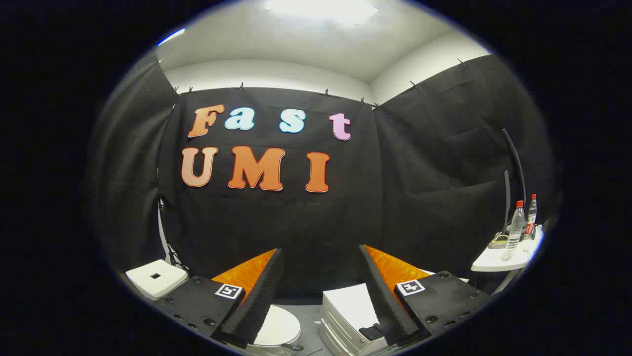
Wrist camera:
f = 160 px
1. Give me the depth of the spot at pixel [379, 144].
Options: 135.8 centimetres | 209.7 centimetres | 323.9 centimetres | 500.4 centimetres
135.8 centimetres
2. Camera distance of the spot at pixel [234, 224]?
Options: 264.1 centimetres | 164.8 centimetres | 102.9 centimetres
102.9 centimetres
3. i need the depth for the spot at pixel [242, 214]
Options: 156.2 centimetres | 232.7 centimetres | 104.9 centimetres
104.9 centimetres
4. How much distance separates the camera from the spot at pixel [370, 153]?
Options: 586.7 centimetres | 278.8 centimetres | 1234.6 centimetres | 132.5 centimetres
132.5 centimetres
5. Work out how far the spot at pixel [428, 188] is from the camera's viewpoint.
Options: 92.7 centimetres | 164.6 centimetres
92.7 centimetres
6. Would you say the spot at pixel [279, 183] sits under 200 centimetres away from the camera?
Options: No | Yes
Yes
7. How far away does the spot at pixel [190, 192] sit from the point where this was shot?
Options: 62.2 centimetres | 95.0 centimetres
95.0 centimetres
